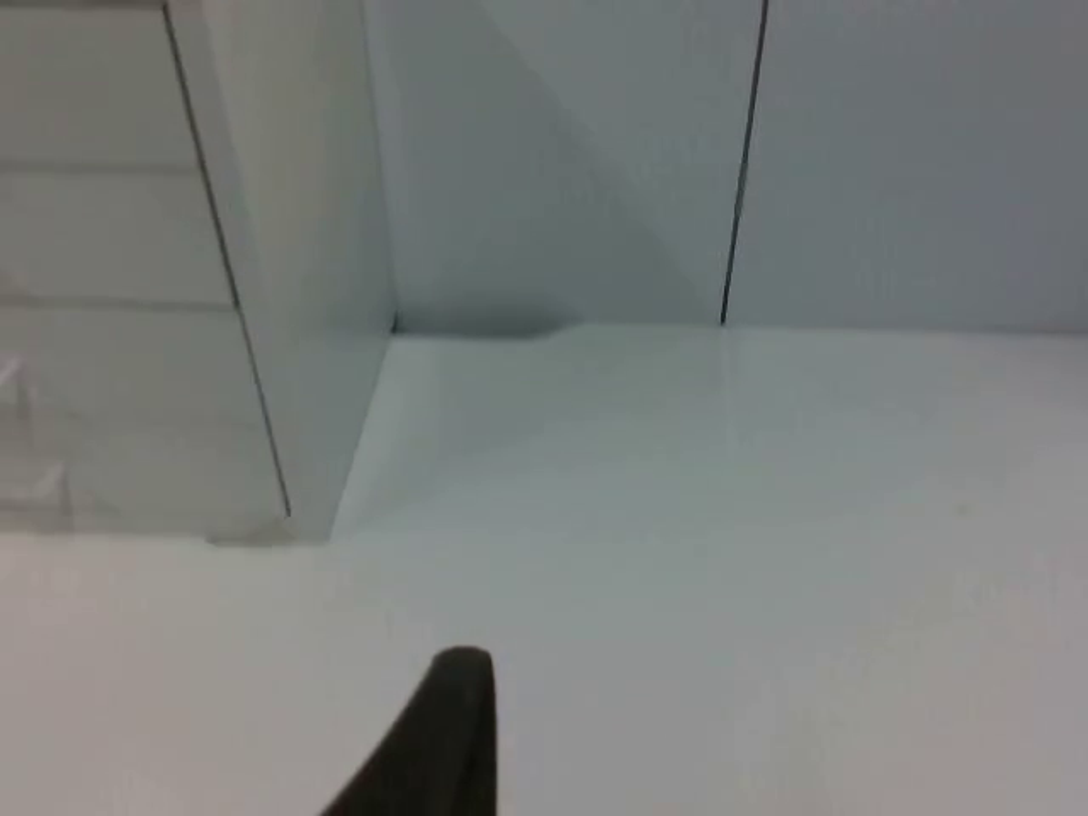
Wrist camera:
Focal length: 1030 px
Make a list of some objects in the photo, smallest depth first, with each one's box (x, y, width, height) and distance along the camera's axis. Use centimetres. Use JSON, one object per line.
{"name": "white drawer cabinet", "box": [0, 3, 197, 165], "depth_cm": 44.1}
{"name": "white drawer cabinet", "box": [0, 165, 231, 141], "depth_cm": 49.2}
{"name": "white drawer cabinet", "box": [0, 308, 260, 119], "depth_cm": 54.6}
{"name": "white drawer cabinet", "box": [0, 418, 284, 119], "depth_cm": 59.9}
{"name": "white drawer cabinet", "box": [729, 0, 359, 333], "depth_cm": 72.0}

